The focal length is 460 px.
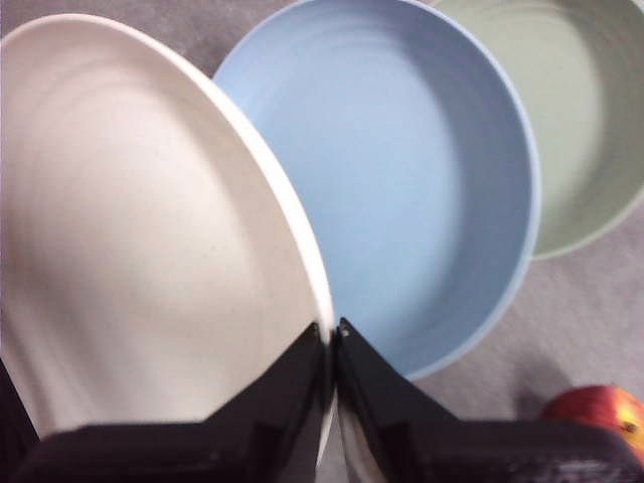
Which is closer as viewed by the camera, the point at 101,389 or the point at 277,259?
the point at 277,259

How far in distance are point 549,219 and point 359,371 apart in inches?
10.55

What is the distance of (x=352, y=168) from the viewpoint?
0.247 meters

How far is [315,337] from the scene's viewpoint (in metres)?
0.115

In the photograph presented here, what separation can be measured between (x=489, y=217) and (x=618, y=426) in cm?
19.8

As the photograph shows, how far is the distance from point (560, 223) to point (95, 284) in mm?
283

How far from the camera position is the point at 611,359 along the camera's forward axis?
39.6 cm

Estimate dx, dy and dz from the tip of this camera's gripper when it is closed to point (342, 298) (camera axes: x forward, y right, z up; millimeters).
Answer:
(125, 7, -5)

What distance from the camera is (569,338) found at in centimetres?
39.0

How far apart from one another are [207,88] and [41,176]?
0.110 metres

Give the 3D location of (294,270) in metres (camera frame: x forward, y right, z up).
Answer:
(0.139, -0.011, -0.009)

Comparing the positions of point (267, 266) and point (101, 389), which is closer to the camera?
point (267, 266)

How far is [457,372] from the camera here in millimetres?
341

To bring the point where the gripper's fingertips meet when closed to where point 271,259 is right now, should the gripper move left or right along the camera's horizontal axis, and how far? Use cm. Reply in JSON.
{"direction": "left", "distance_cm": 1.9}

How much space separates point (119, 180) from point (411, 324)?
150 mm

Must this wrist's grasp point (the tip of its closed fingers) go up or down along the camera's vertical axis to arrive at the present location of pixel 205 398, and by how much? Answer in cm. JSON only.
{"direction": "down", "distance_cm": 3.3}

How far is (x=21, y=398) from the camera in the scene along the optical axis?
22.2 cm

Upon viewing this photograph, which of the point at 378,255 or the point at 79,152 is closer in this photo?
the point at 79,152

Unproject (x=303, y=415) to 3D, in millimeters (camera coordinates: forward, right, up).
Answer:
(89, -5, -34)

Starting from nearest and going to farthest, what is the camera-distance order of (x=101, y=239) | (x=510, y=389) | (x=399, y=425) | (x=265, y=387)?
(x=399, y=425), (x=265, y=387), (x=101, y=239), (x=510, y=389)

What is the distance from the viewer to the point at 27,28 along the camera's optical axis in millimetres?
151

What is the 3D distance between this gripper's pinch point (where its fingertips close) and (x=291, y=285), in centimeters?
2.0

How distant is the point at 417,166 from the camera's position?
229mm

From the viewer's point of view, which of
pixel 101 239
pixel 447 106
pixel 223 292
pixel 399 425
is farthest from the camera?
pixel 447 106

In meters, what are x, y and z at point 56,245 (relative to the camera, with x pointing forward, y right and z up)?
(0.197, -0.117, -0.001)

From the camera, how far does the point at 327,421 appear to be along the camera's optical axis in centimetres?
12.1

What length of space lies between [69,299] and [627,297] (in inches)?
17.99
